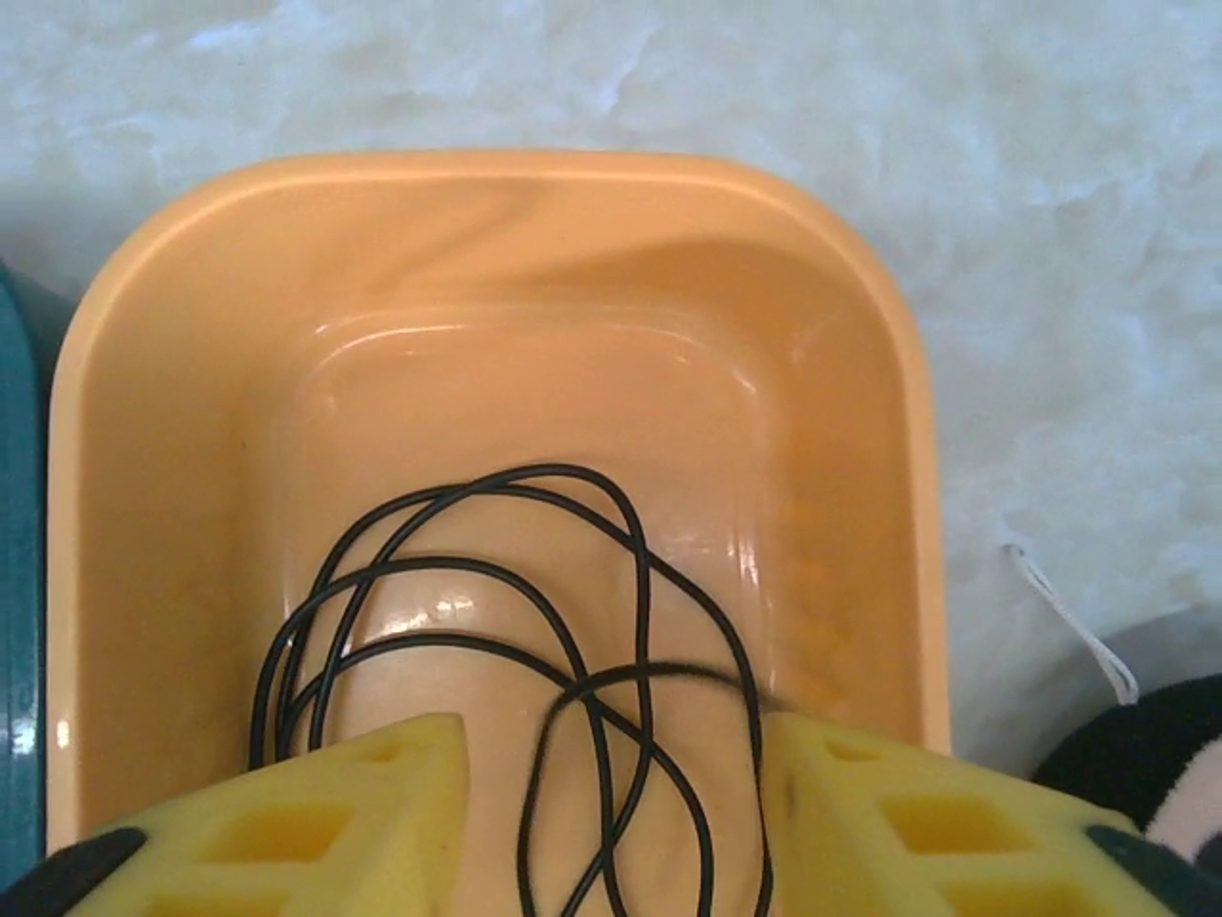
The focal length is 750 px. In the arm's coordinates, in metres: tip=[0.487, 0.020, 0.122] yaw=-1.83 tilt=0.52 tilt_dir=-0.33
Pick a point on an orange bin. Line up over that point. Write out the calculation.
Orange bin: at (497, 172)
Where the gripper would land: (595, 629)
Error right in the image ≈ -0.020 m
Error up in the image ≈ 0.094 m
Image right, in the arm's axes = (cos(yaw), sin(yaw)) = (cos(-1.83), sin(-1.83)) = (-0.256, -0.967)
Image up, in the arm's axes = (-sin(yaw), cos(yaw)) = (0.967, -0.256)
Move = error right * image right + error up * image up = -0.020 * (-0.256, -0.967) + 0.094 * (0.967, -0.256) = (0.096, -0.005) m
Target = tip + move = (0.487, 0.020) + (0.096, -0.005) = (0.583, 0.015) m
Length of the move = sqrt(0.096^2 + (-0.005)^2) = 0.096 m
Lined up before moving (within 0.02 m)? 0.096 >= 0.02, so no
